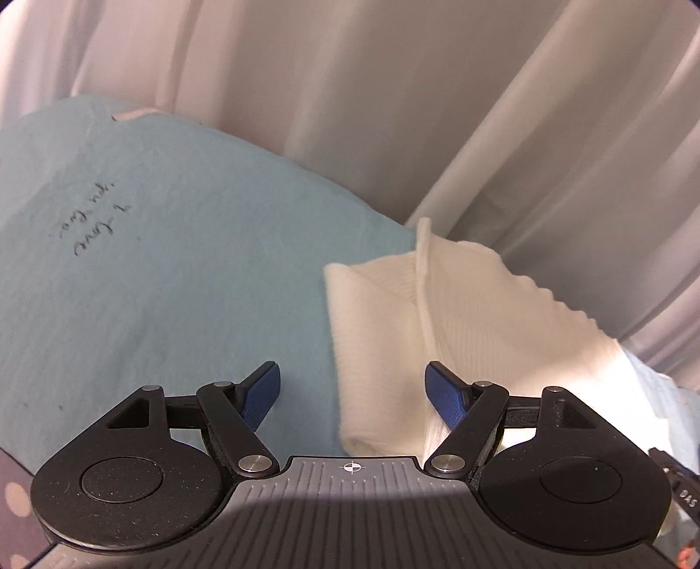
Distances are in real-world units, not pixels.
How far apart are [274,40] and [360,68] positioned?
108mm

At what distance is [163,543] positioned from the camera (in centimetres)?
3.5

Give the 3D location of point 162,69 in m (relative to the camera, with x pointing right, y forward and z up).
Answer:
(-0.258, 0.314, 0.299)

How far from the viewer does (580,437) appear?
6.1cm

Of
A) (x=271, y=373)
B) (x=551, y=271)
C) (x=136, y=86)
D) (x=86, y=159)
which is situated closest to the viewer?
(x=271, y=373)

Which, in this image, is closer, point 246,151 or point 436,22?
point 436,22

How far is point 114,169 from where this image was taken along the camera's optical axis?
0.235 meters

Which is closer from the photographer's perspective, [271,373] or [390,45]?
[271,373]

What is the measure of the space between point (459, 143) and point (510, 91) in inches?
3.55

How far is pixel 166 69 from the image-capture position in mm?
315

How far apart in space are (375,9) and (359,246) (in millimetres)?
260

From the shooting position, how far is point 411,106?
32.9 cm

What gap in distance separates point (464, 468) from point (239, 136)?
1.457 feet

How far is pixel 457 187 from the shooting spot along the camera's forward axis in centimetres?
37.2

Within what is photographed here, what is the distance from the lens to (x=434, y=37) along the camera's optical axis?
0.266 metres

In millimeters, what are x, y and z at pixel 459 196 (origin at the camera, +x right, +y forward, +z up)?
(129, 381, 117)

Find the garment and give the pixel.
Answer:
[460,315]

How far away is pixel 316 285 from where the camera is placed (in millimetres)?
241
